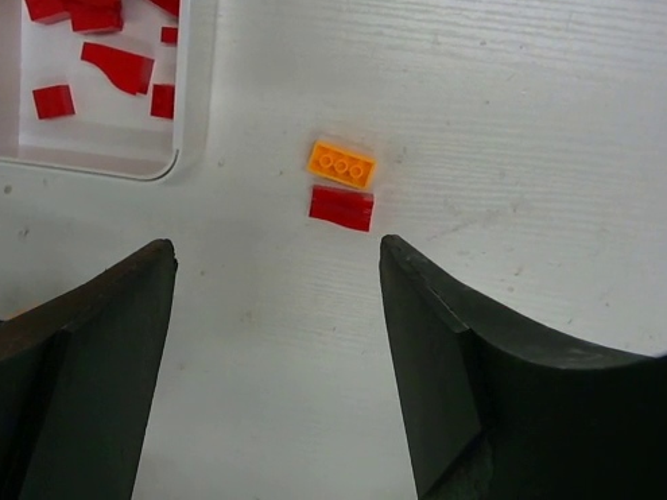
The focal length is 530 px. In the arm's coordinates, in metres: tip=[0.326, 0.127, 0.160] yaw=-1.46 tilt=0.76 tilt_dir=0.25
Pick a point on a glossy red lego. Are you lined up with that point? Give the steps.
Glossy red lego: at (128, 69)
Spot straight below the gripper: (319, 187)
Error right in the image ≈ -0.092 m
Error up in the image ≈ 0.062 m
Image right, in the arm's axes = (cos(yaw), sin(yaw)) = (cos(-1.46), sin(-1.46)) = (0.111, -0.994)
Image up, in the arm's axes = (-sin(yaw), cos(yaw)) = (0.994, 0.111)
Move = error right · image right + error up · image up = -0.092 · (0.111, -0.994) + 0.062 · (0.994, 0.111) = (0.051, 0.098) m
Target = tip + move = (0.326, 0.127) + (0.051, 0.098) = (0.377, 0.225) m
Length of the move = √(0.051² + 0.098²) = 0.110 m
Lined up (within 0.02 m)? 0.110 ≥ 0.02, so no
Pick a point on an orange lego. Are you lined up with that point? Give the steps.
Orange lego: at (336, 163)
Spot straight below the gripper: (319, 187)
Error right in the image ≈ 0.009 m
Error up in the image ≈ 0.013 m
Image right, in the arm's axes = (cos(yaw), sin(yaw)) = (cos(-1.46), sin(-1.46)) = (0.111, -0.994)
Image up, in the arm's axes = (-sin(yaw), cos(yaw)) = (0.994, 0.111)
Move = error right · image right + error up · image up = 0.009 · (0.111, -0.994) + 0.013 · (0.994, 0.111) = (0.014, -0.008) m
Target = tip + move = (0.326, 0.127) + (0.014, -0.008) = (0.340, 0.119) m
Length of the move = √(0.014² + (-0.008)²) = 0.016 m
Lined up (within 0.02 m)? 0.016 < 0.02, so yes
